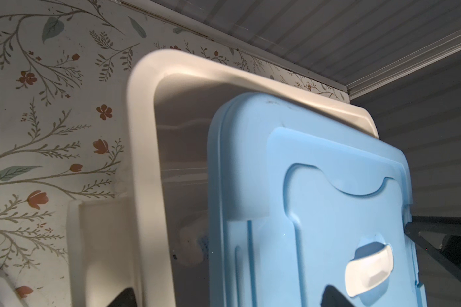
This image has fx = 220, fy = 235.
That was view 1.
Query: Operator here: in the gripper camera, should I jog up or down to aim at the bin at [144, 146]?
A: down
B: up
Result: B: up
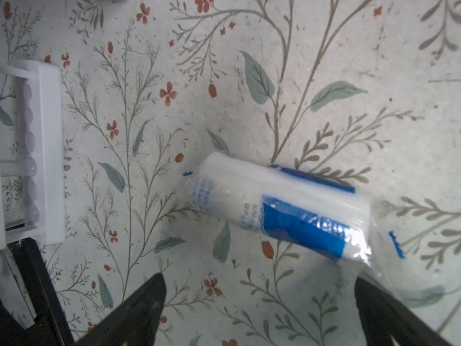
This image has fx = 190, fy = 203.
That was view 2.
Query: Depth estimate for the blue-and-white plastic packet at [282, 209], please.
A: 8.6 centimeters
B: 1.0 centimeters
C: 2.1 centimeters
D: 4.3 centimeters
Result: A: 8.6 centimeters
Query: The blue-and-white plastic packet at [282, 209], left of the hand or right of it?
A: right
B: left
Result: A: right
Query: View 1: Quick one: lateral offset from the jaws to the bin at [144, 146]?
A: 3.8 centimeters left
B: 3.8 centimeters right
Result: A: 3.8 centimeters left
